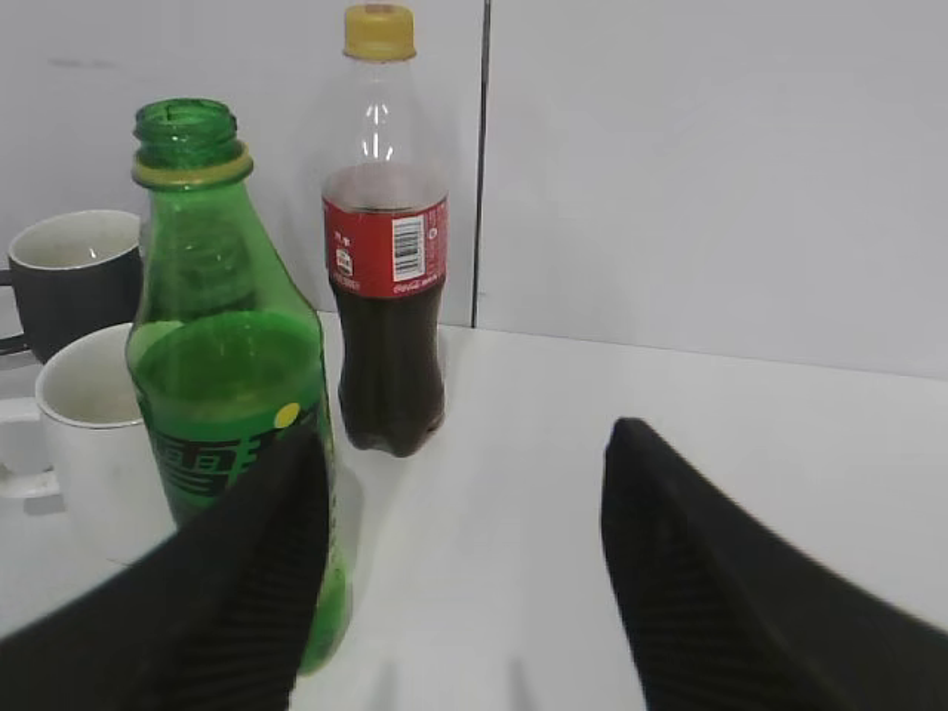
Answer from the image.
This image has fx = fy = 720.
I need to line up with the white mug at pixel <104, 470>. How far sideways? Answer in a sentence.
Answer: The lateral move that lines the hand up with the white mug at pixel <104, 470> is 164 millimetres to the left.
